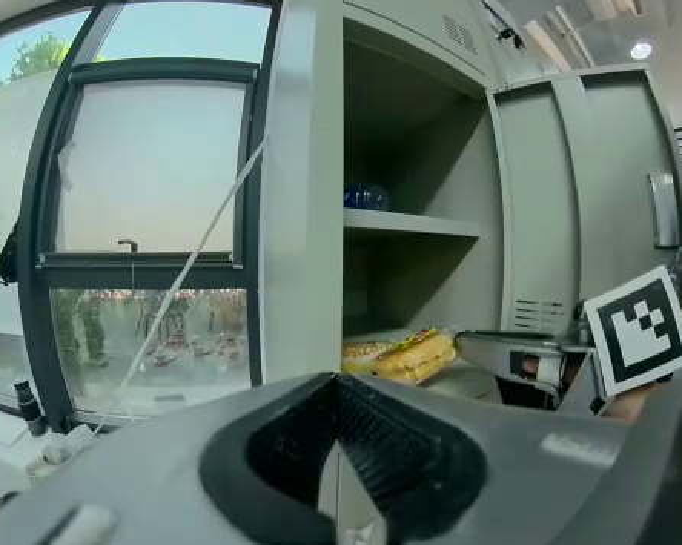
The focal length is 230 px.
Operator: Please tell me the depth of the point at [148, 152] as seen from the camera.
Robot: about 0.630 metres
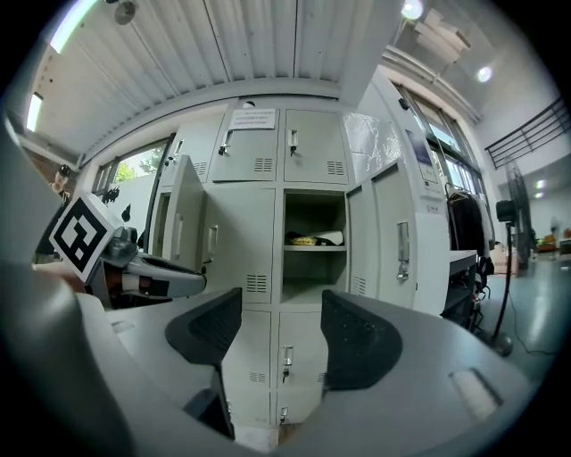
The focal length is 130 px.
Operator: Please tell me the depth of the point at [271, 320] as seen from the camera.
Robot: about 0.415 metres
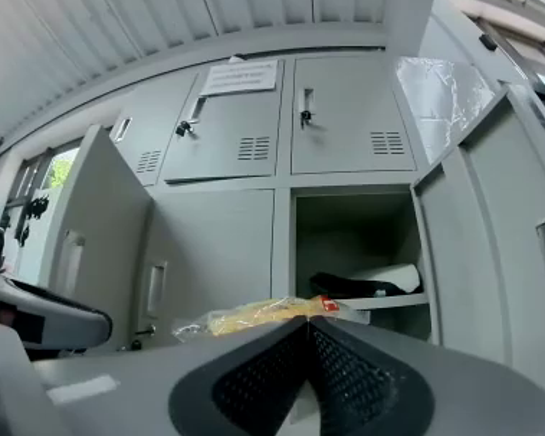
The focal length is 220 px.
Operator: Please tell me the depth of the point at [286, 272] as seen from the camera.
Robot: about 0.360 metres
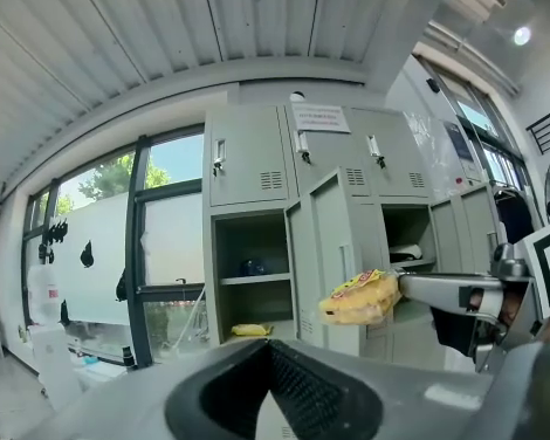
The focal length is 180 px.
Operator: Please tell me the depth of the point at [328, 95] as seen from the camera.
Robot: about 1.309 metres
